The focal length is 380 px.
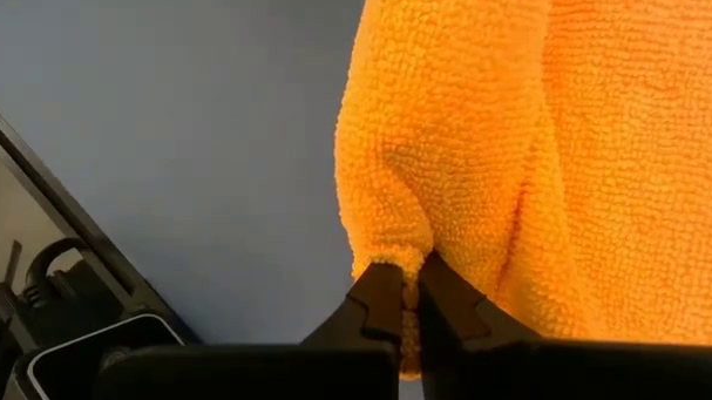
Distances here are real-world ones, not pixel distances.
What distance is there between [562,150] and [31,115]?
22.1 centimetres

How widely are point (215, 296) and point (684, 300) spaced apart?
0.451 feet

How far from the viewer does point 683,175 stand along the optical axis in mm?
96

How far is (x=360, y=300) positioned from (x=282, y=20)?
88 mm

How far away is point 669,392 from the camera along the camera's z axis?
0.113 ft

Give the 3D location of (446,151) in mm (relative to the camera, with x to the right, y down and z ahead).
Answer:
(22, -12, 94)

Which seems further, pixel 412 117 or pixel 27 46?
pixel 27 46

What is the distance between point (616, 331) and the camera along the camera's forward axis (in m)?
0.100

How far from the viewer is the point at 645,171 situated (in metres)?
0.098

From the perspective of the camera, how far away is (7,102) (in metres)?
0.183

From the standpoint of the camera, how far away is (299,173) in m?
0.114

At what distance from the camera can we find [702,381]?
0.034 m

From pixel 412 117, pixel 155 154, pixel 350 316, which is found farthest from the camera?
pixel 155 154

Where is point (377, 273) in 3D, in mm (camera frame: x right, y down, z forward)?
(5, 17, 86)

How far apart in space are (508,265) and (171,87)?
0.127 m

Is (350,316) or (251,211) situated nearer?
(350,316)

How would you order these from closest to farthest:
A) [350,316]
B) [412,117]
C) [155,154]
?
[350,316], [412,117], [155,154]

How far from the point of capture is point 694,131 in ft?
0.310

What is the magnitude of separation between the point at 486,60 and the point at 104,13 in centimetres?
14.9

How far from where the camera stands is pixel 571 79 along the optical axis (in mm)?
102

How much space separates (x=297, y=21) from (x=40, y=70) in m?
0.138

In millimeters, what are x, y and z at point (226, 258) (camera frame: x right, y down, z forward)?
(-43, 20, 127)

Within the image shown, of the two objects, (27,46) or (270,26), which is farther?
(27,46)
